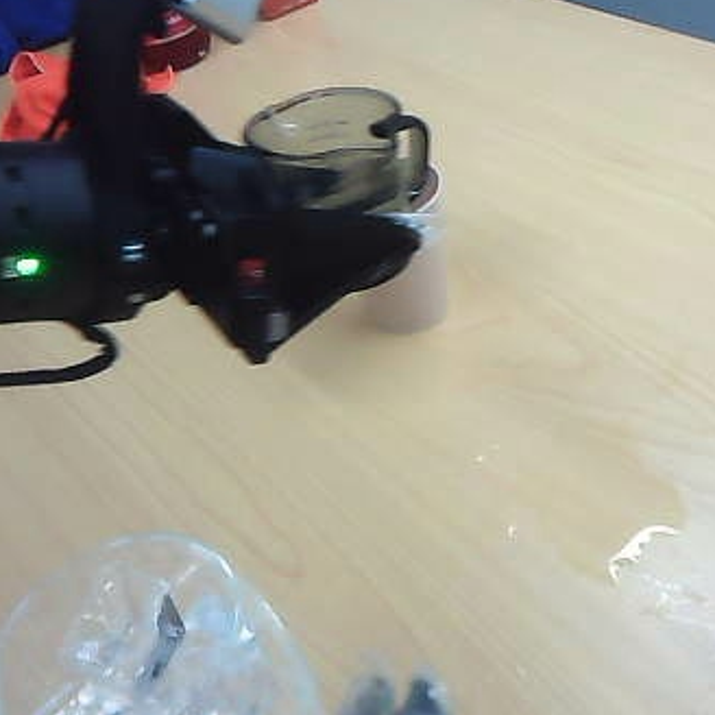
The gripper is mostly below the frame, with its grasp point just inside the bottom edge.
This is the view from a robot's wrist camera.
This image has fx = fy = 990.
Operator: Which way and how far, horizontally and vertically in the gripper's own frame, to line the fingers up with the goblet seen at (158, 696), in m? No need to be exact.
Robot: The in-plane displacement from the gripper axis to the goblet seen at (158, 696) amounts to 0.08 m left and 0.14 m down.
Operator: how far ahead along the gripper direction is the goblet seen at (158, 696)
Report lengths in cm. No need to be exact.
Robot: It's 11 cm.
